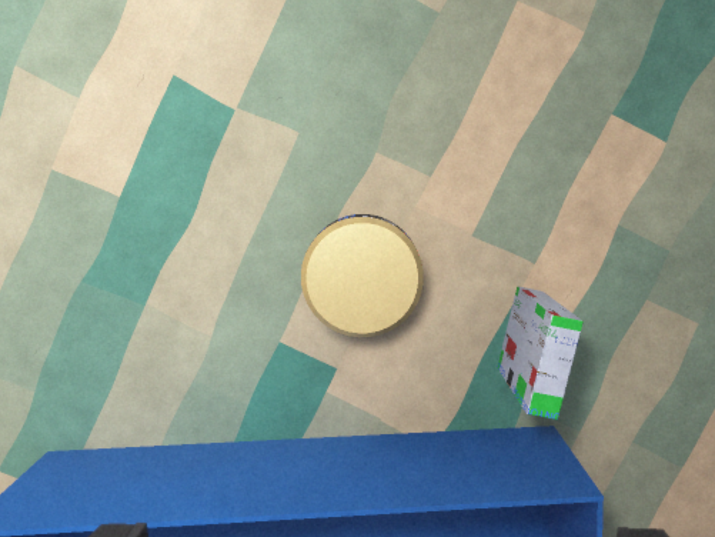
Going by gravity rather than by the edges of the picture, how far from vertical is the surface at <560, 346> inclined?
Roughly 90 deg.
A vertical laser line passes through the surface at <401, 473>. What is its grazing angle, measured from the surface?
Roughly 0 deg.
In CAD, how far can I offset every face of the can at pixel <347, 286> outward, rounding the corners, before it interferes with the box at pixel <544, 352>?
Roughly 2.9 inches.
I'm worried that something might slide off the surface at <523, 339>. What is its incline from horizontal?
Roughly 90 deg.
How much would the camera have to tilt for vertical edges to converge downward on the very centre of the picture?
Roughly 9 deg.
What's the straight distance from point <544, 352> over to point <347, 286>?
Roughly 5.6 inches.
